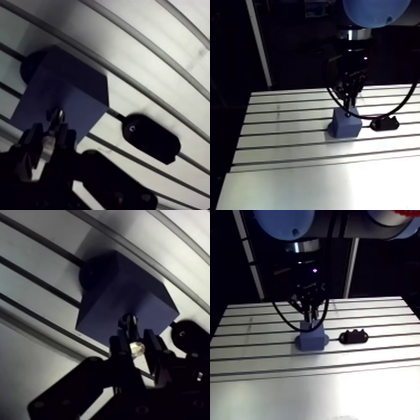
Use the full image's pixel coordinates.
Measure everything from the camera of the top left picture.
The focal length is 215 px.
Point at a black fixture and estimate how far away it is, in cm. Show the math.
Pixel: (150, 137)
Edges: (141, 150), (159, 124)
Size in the image = √((159 - 141)² + (150 - 124)²) = 32 px
Physical size ≈ 4.4 cm
Distance from the camera = focal length × physical size / size in the image = 215 × 4.4 / 32 = 29.6 cm
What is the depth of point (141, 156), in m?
0.326
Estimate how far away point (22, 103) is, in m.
0.198
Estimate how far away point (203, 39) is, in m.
0.226
